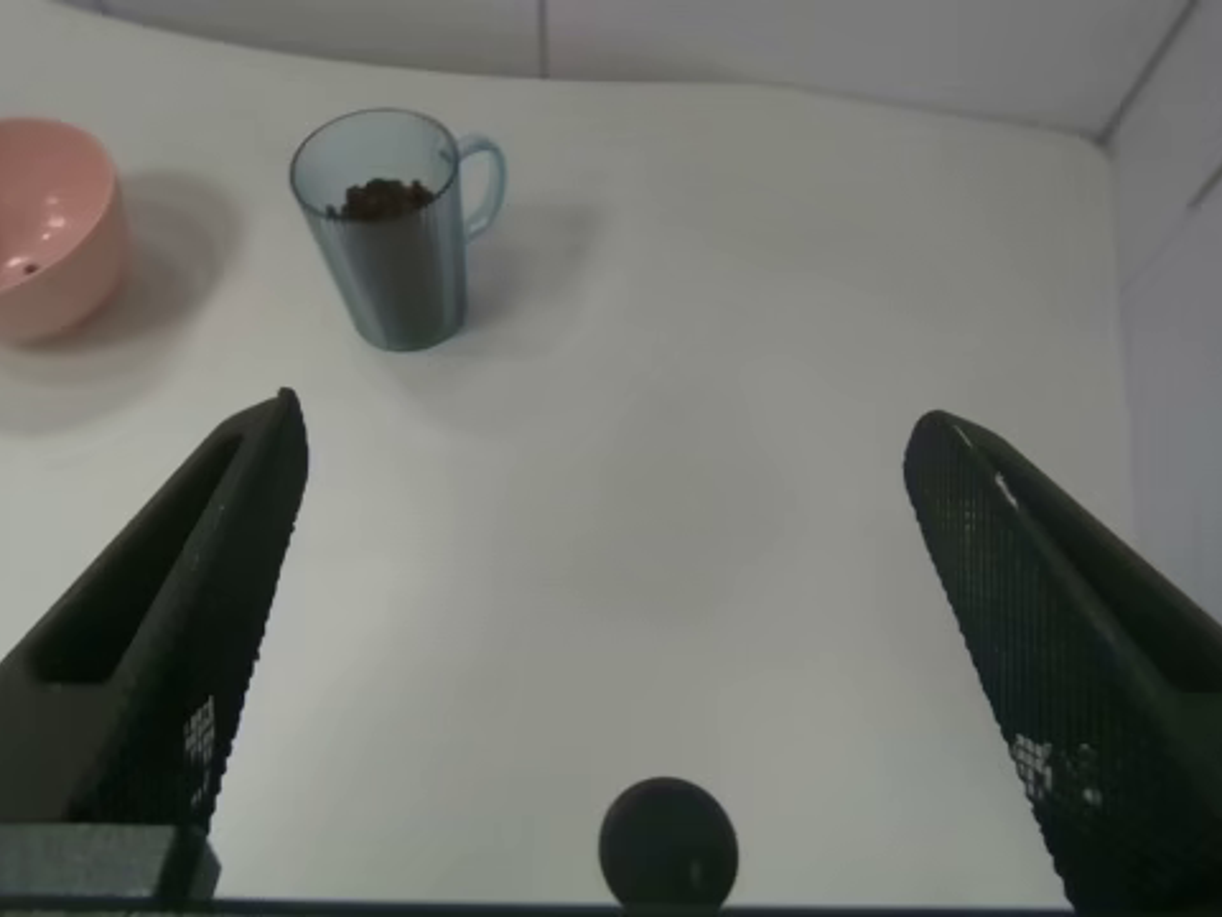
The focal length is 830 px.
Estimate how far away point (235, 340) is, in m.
0.50
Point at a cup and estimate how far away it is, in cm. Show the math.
Location: (393, 255)
Endpoints: (353, 320), (418, 114)
Apparent size = sqrt((418 - 353)^2 + (320 - 114)^2) = 216 px
Real size: about 11.7 cm
Depth = focal length * real size / apparent size = 830 * 11.7 / 216 = 45.0 cm
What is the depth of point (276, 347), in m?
0.49
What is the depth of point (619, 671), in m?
0.39
